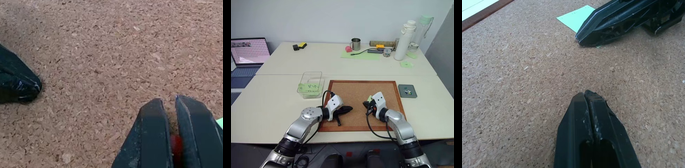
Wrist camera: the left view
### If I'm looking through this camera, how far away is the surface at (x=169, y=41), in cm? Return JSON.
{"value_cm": 13.2}

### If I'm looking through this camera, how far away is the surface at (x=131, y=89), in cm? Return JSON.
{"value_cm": 11.9}

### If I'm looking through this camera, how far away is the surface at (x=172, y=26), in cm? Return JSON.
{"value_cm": 13.9}

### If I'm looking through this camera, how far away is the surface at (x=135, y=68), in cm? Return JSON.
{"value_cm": 12.6}

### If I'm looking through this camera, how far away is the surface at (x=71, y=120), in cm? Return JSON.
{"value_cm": 11.6}

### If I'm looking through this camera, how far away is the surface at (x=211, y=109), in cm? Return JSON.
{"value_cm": 10.2}

